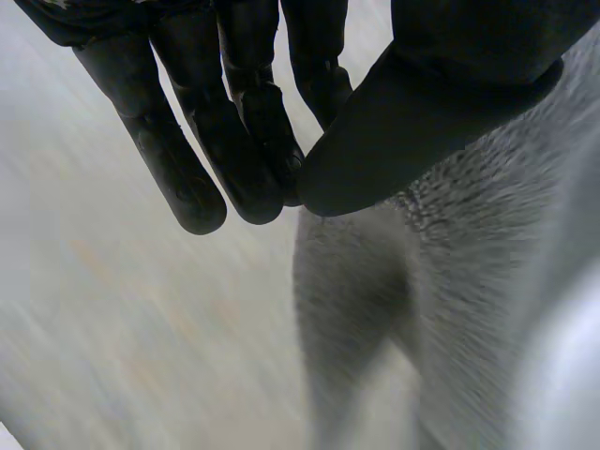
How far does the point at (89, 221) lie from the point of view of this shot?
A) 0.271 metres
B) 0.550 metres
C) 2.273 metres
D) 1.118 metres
B)
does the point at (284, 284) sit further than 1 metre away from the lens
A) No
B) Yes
A)
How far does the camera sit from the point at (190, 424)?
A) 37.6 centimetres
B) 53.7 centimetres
B)
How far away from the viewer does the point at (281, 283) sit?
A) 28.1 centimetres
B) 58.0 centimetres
B)
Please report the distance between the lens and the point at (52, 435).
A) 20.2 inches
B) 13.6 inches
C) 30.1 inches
A)
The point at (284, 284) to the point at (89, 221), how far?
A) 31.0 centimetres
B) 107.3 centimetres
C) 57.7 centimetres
A)
